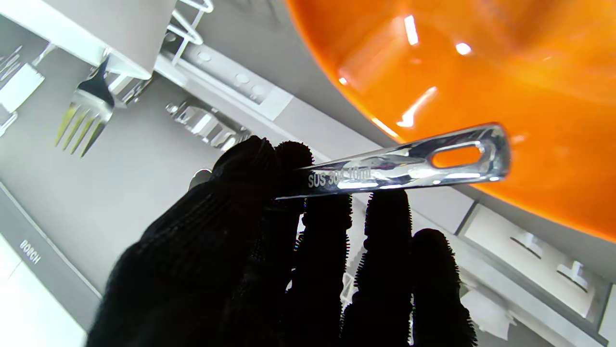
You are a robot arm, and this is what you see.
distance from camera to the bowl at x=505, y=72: 11.8 centimetres.
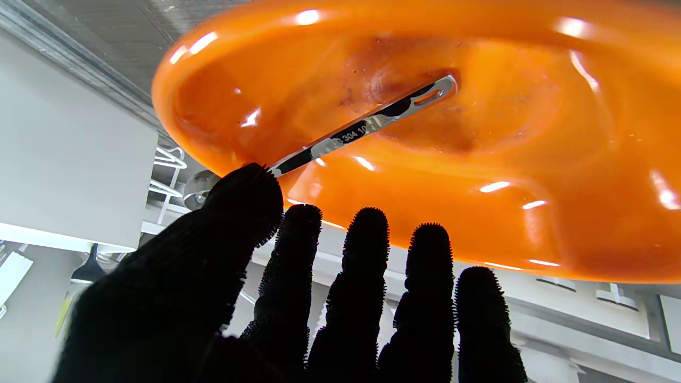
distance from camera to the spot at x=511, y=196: 14.4 centimetres.
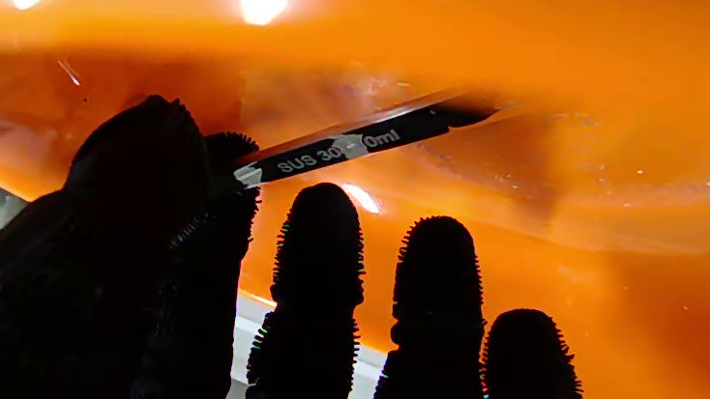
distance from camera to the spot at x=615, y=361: 13.4 centimetres.
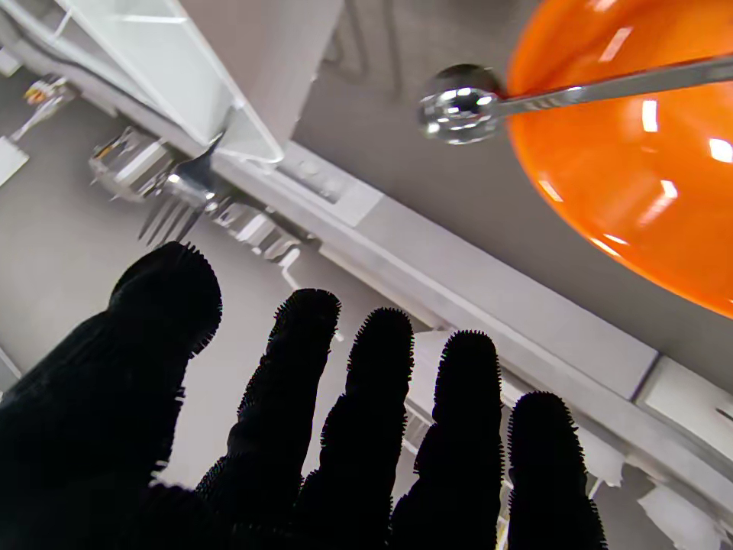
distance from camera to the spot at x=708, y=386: 39.4 centimetres.
